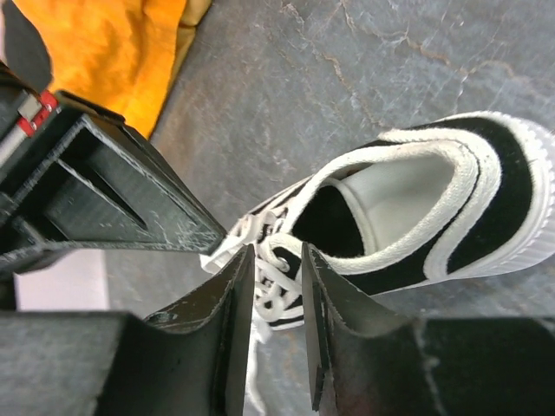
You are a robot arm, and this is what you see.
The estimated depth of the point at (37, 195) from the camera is 15.6cm.
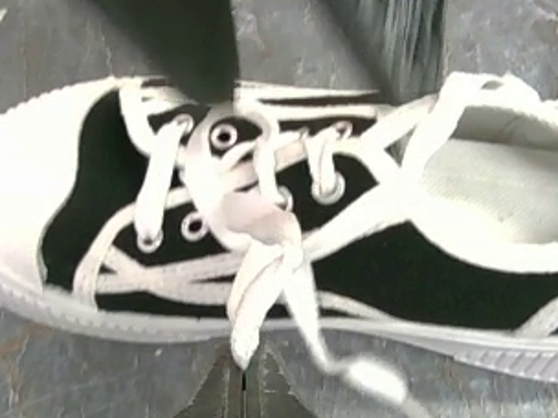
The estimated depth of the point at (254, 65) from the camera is 30.1cm.
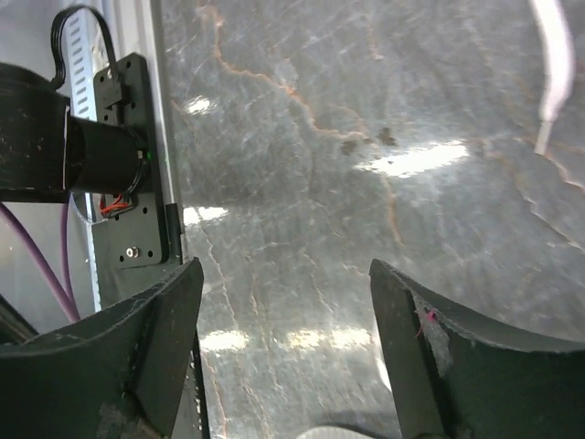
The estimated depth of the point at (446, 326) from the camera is 8.1cm.
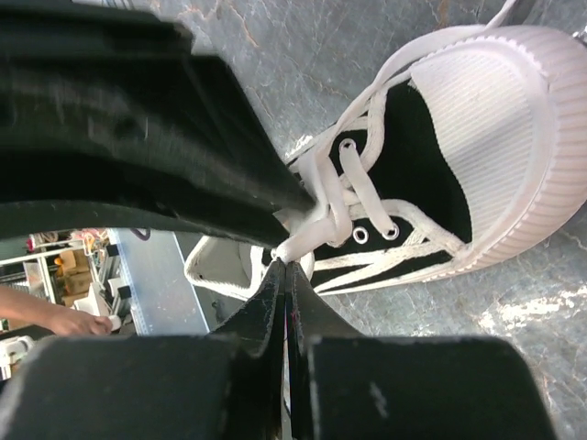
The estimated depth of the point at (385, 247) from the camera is 16.9cm.
